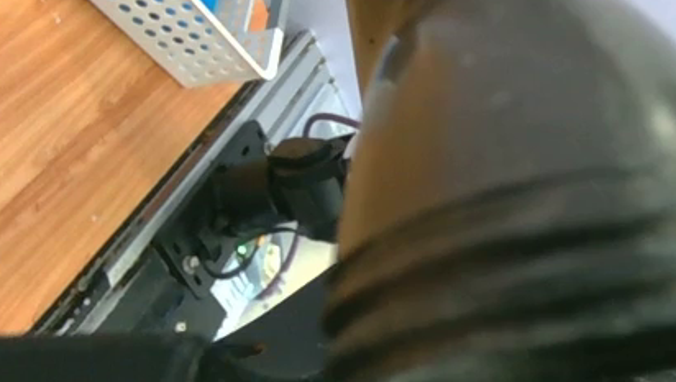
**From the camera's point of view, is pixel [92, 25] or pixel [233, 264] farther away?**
pixel [92, 25]

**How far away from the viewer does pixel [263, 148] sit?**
75.4 centimeters

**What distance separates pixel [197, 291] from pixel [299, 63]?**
77.9 centimeters

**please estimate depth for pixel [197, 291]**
11.3 centimeters

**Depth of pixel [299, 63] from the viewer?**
87.3 centimeters

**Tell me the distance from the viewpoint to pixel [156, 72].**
64.3 centimeters

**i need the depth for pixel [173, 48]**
61.9 centimeters

